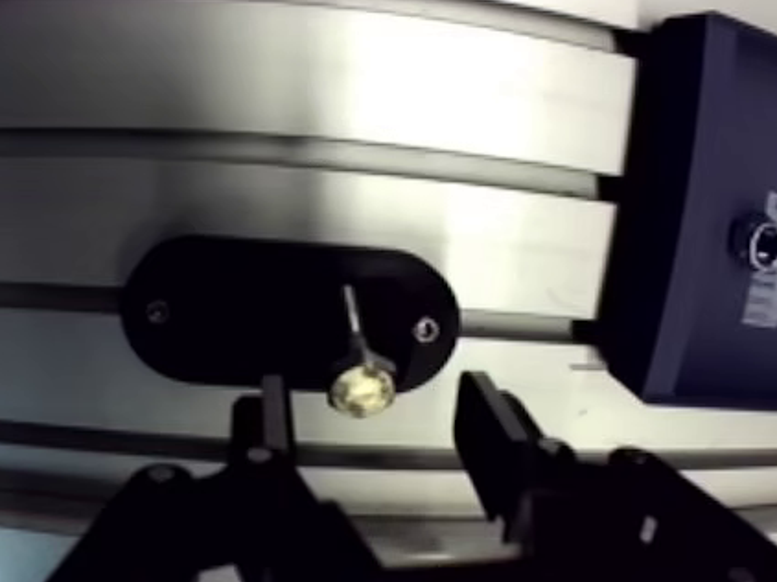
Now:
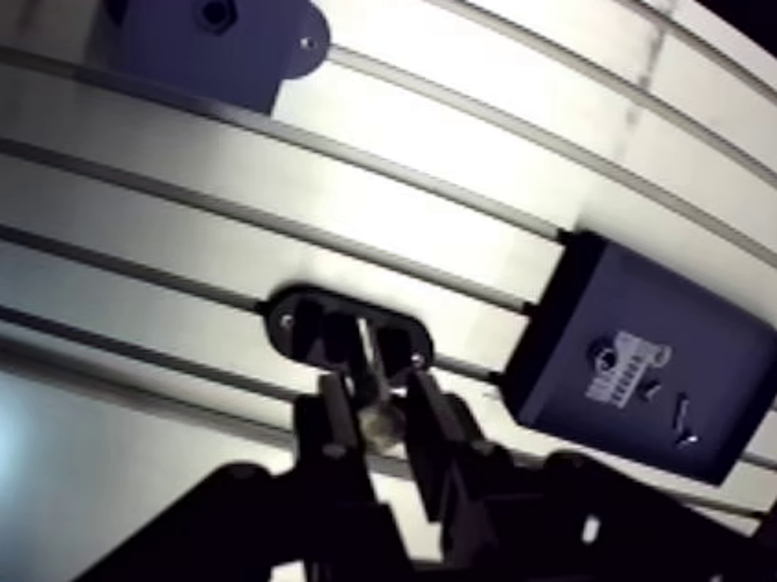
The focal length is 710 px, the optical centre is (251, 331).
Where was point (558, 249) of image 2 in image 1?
[627, 66]
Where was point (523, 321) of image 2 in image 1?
[605, 212]
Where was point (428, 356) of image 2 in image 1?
[446, 319]
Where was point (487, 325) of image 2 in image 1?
[542, 235]
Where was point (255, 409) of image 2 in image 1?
hidden
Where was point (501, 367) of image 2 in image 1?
[589, 308]
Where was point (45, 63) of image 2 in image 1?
out of view
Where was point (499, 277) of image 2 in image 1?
[541, 140]
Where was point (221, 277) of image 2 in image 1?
[36, 263]
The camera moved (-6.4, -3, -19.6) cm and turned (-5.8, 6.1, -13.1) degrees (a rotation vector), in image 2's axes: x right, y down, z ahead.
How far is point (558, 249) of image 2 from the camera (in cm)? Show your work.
Match in image 1: (627, 66)
Lens distortion: too large to triangulate
Estimated depth ≈ 39.7 cm
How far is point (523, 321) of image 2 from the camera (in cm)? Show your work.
Match in image 1: (605, 212)
Lens distortion: too large to triangulate
Estimated depth ≈ 41.7 cm
